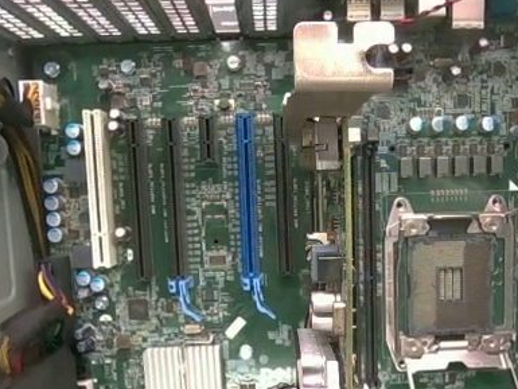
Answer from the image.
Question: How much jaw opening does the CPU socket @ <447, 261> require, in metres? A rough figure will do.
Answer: Approximately 0.08 metres.

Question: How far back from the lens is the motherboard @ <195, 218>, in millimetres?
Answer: Approximately 299 millimetres.

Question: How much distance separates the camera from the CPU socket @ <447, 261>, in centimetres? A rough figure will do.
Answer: Approximately 31 centimetres.

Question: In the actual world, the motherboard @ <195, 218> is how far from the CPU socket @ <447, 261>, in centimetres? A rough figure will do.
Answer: Approximately 15 centimetres.

